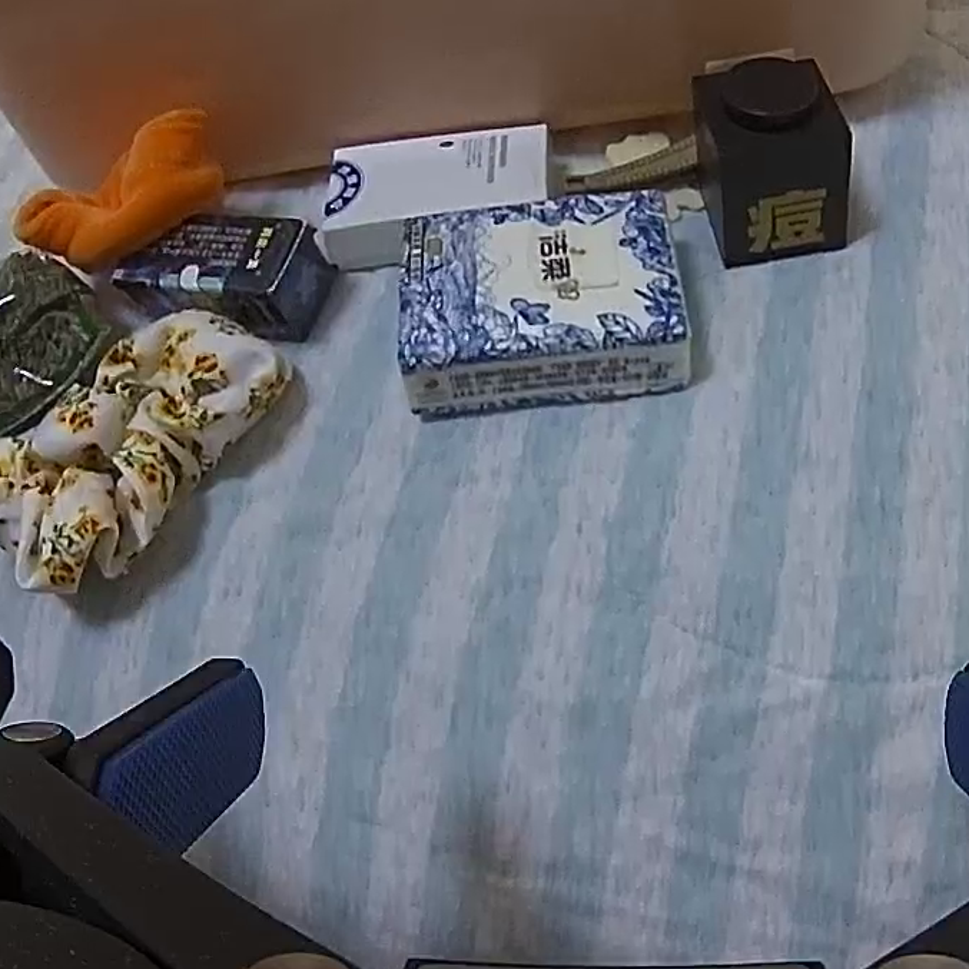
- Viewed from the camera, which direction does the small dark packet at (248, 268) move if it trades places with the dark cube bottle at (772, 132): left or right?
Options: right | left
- right
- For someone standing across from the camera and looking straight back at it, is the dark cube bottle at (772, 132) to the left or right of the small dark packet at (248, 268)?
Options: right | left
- left
